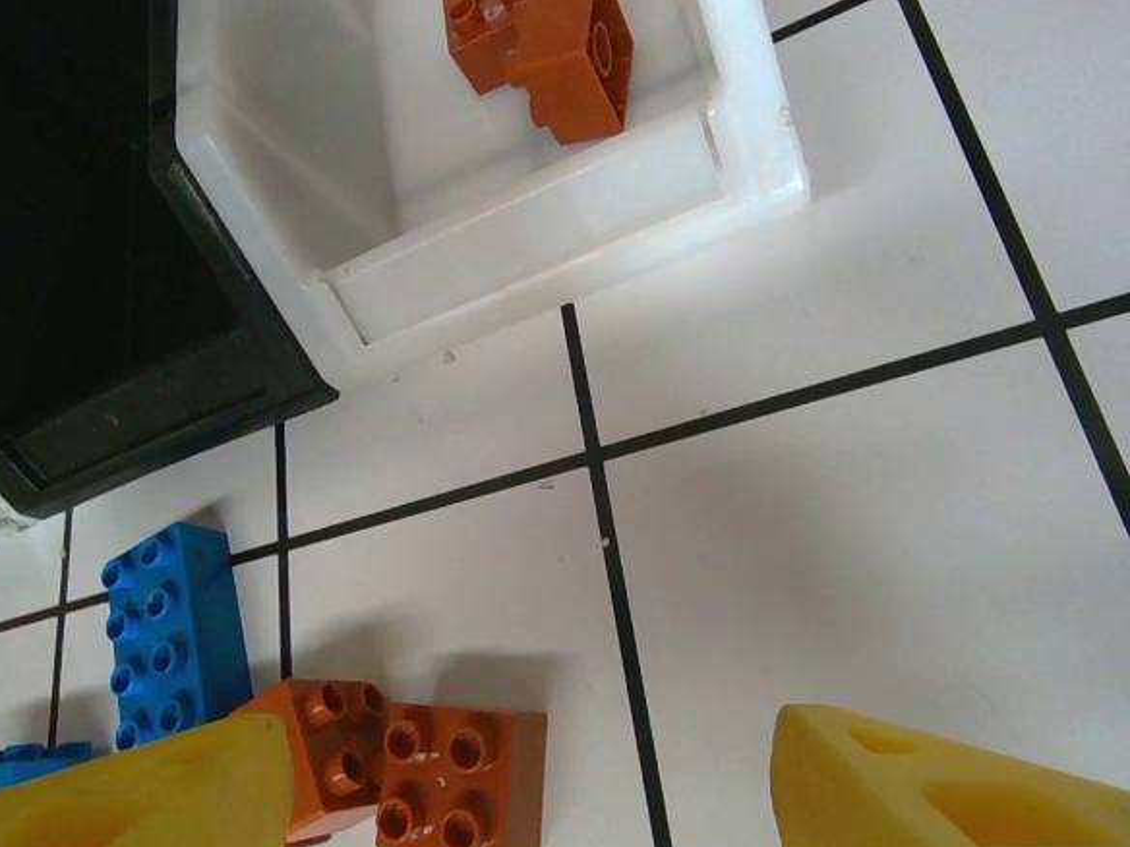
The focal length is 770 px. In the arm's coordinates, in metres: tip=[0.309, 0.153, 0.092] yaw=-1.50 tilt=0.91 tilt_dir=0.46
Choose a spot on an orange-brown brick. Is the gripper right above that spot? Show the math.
Orange-brown brick: at (465, 770)
Going straight down, the gripper lands at: (697, 750)
Offset right in the image ≈ -0.042 m
Offset up in the image ≈ -0.003 m
Image right, in the arm's axes = (cos(yaw), sin(yaw)) = (cos(-1.50), sin(-1.50)) = (0.071, -0.997)
Image up, in the arm's axes = (-sin(yaw), cos(yaw)) = (0.997, 0.071)
Move = offset right × image right + offset up × image up = -0.042 × (0.071, -0.997) + (-0.003) × (0.997, 0.071) = (-0.006, 0.042) m
New position = tip + move = (0.309, 0.153) + (-0.006, 0.042) = (0.303, 0.195) m
Distance to move = √((-0.006)² + 0.042²) = 0.042 m
Lined up (within 0.02 m)? 0.042 ≥ 0.02, so no
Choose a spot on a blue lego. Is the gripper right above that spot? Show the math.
Blue lego: at (173, 625)
Going straight down, the gripper lands at: (697, 750)
Offset right in the image ≈ -0.138 m
Offset up in the image ≈ 0.036 m
Image right, in the arm's axes = (cos(yaw), sin(yaw)) = (cos(-1.50), sin(-1.50)) = (0.071, -0.997)
Image up, in the arm's axes = (-sin(yaw), cos(yaw)) = (0.997, 0.071)
Move = offset right × image right + offset up × image up = -0.138 × (0.071, -0.997) + 0.036 × (0.997, 0.071) = (0.026, 0.140) m
New position = tip + move = (0.309, 0.153) + (0.026, 0.140) = (0.335, 0.293) m
Distance to move = √(0.026² + 0.140²) = 0.142 m
Lined up (within 0.02 m)? 0.142 ≥ 0.02, so no
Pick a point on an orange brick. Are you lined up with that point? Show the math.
Orange brick: at (573, 55)
Going straight down, the gripper lands at: (697, 750)
Offset right in the image ≈ -0.004 m
Offset up in the image ≈ 0.160 m
Image right, in the arm's axes = (cos(yaw), sin(yaw)) = (cos(-1.50), sin(-1.50)) = (0.071, -0.997)
Image up, in the arm's axes = (-sin(yaw), cos(yaw)) = (0.997, 0.071)
Move = offset right × image right + offset up × image up = -0.004 × (0.071, -0.997) + 0.160 × (0.997, 0.071) = (0.159, 0.015) m
New position = tip + move = (0.309, 0.153) + (0.159, 0.015) = (0.468, 0.168) m
Distance to move = √(0.159² + 0.015²) = 0.160 m
Lined up (within 0.02 m)? 0.160 ≥ 0.02, so no
